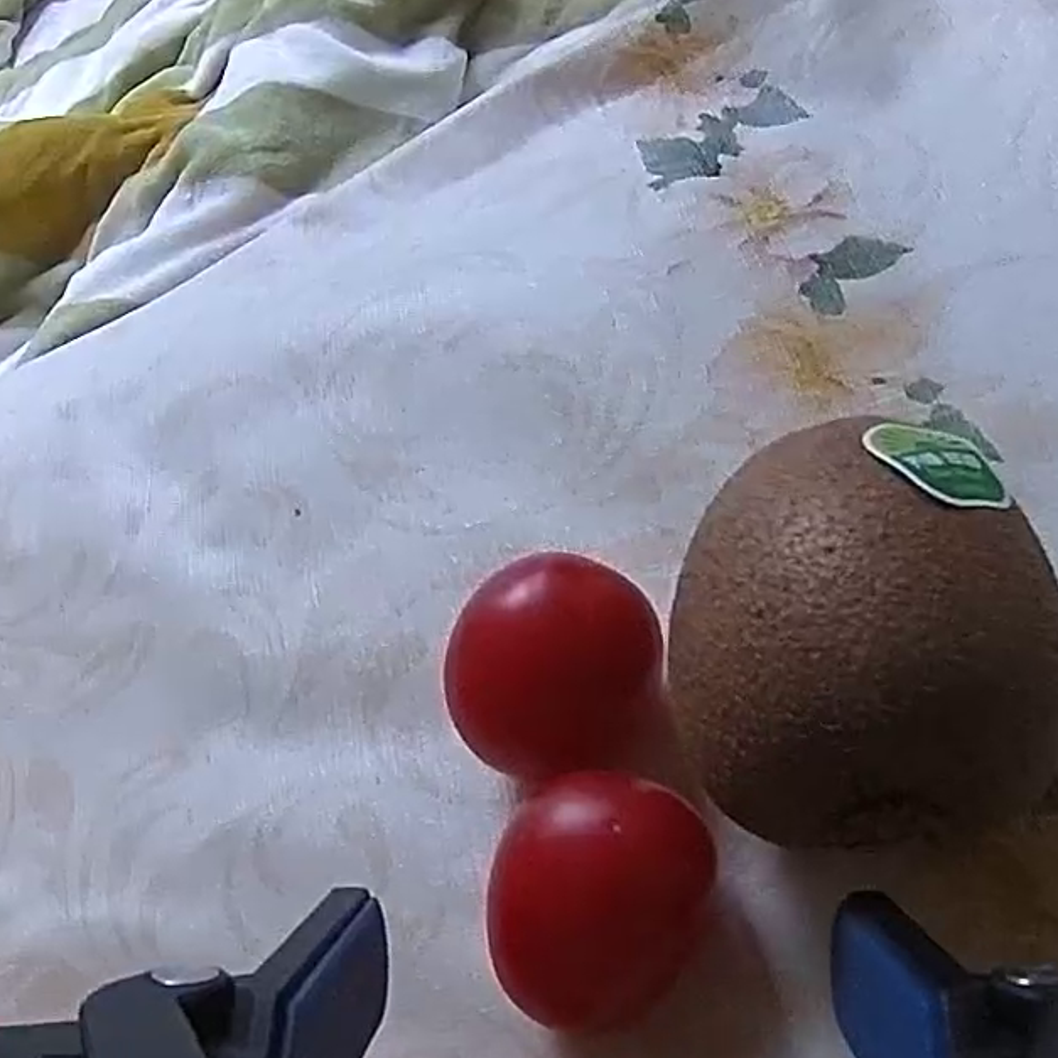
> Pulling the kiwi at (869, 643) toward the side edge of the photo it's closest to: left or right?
right
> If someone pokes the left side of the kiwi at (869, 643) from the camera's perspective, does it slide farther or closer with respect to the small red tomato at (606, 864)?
farther
